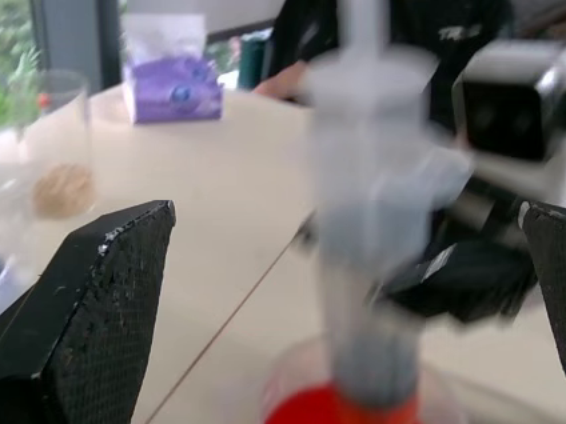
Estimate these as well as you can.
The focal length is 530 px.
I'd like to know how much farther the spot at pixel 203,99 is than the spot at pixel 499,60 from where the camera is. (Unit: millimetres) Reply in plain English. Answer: It's 450 millimetres farther away.
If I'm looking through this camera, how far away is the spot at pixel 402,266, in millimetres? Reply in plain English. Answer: I'd estimate 160 millimetres.
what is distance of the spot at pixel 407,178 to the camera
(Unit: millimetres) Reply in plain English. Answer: 142 millimetres from the camera.
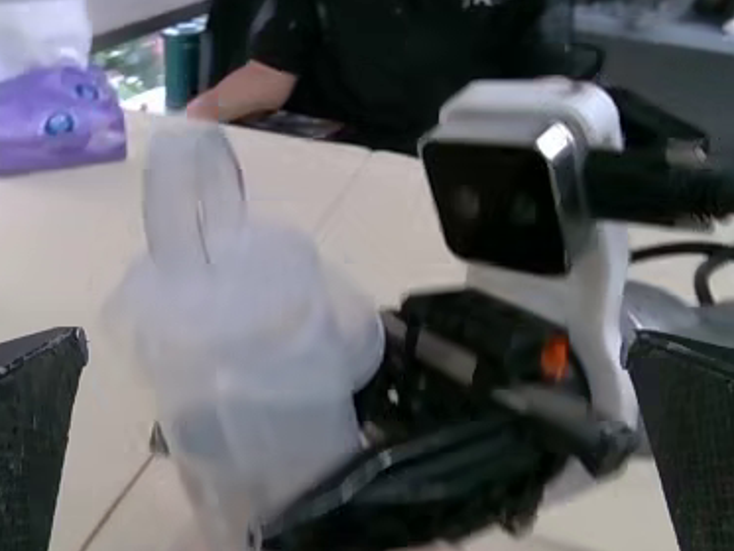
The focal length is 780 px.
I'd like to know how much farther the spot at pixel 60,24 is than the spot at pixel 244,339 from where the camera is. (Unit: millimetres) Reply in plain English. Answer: It's 481 millimetres farther away.
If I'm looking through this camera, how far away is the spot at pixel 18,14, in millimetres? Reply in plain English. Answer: I'd estimate 593 millimetres.
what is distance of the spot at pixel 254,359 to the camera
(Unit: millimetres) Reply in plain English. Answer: 133 millimetres from the camera.
